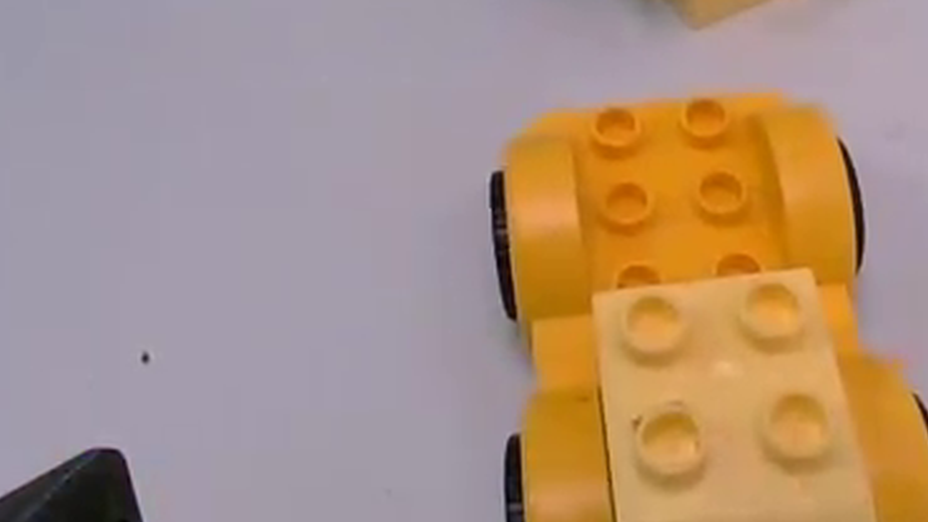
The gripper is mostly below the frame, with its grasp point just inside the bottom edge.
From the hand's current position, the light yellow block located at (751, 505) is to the right.
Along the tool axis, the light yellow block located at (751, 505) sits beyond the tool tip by 1.8 cm.
